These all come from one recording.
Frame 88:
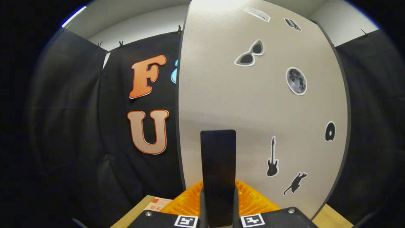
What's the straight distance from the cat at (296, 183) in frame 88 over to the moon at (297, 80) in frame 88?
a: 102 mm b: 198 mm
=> b
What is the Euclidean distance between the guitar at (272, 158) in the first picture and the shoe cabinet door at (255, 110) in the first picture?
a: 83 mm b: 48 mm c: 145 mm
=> a
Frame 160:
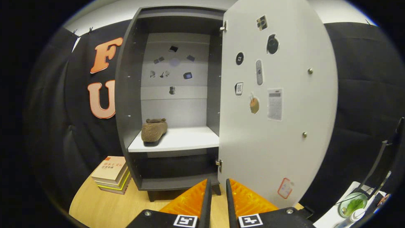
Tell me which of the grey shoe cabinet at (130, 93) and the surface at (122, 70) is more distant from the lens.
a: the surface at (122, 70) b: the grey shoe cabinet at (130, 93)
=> b
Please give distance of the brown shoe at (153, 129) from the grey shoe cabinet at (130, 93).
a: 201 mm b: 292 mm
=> a
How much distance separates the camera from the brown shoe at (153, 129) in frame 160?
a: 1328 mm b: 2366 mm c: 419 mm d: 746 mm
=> c
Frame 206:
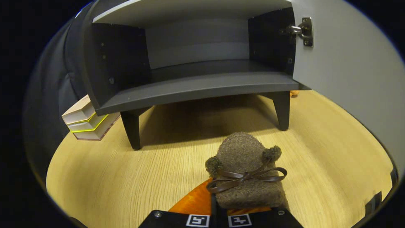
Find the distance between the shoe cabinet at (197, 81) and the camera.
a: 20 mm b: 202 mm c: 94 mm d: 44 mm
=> b
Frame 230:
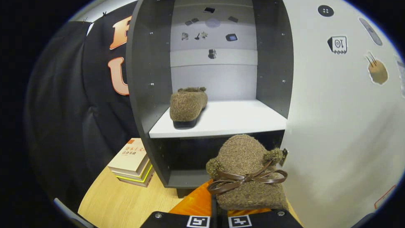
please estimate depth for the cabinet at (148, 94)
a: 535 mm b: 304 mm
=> b
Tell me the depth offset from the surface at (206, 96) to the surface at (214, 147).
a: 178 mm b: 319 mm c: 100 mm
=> c
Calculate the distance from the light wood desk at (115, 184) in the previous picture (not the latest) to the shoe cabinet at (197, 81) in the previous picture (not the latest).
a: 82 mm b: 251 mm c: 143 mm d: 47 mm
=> b
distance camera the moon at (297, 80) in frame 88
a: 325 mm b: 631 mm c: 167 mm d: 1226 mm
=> c
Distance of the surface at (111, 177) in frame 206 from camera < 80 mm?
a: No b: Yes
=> a
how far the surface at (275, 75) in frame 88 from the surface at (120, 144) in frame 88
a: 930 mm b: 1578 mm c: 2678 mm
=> a
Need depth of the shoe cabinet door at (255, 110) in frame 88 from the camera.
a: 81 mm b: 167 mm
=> b
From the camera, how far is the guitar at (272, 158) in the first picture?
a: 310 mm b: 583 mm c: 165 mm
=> c
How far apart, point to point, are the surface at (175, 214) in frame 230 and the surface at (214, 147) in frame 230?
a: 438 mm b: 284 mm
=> a
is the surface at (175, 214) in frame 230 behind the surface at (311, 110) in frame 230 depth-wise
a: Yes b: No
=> b
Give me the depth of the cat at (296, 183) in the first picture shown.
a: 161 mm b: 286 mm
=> a
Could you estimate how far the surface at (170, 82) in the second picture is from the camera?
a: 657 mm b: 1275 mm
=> a
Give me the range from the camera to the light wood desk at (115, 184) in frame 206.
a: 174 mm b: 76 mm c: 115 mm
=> a
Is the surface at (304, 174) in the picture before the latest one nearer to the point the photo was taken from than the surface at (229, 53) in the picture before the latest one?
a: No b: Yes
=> b
